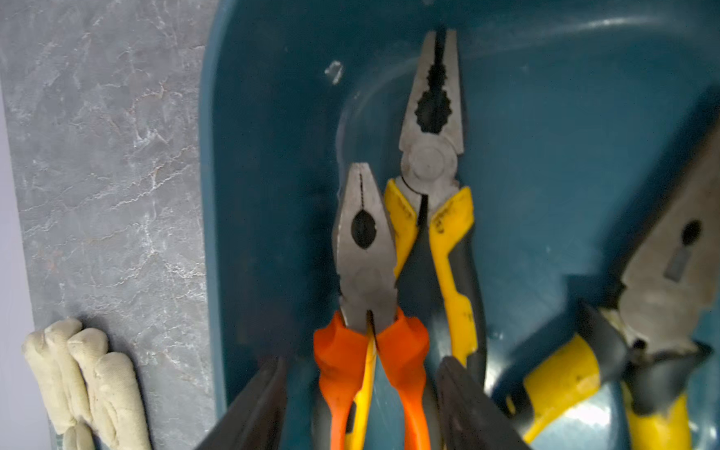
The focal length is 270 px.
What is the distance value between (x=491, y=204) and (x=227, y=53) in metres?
0.101

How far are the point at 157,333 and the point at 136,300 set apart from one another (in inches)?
1.19

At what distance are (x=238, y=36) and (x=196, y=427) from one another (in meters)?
0.244

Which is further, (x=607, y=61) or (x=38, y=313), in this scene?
(x=38, y=313)

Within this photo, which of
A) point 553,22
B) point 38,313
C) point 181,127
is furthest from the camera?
point 38,313

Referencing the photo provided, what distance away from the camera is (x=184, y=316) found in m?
0.193

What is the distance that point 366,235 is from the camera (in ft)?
0.324

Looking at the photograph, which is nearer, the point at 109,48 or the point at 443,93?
the point at 443,93

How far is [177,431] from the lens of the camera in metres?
0.213

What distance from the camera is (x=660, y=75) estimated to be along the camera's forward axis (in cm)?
8.6

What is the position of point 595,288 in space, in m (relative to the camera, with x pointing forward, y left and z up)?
(0.100, -0.083, -0.021)

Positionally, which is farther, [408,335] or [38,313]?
[38,313]

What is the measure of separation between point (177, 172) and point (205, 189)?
0.408ft

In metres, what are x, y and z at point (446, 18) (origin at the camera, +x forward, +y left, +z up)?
(0.096, -0.031, 0.069)

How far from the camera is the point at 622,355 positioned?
0.290 feet

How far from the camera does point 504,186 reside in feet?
0.346

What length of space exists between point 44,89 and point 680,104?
1.338 ft

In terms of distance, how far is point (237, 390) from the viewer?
0.090 m

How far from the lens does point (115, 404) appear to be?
0.218 metres

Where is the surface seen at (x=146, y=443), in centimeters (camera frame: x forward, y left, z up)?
(22.5, 17.3, -16.5)

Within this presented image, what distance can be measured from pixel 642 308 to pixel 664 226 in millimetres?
24

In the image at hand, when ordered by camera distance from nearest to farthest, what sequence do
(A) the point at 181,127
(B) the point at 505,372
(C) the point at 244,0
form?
(C) the point at 244,0
(B) the point at 505,372
(A) the point at 181,127

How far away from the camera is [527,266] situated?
106mm
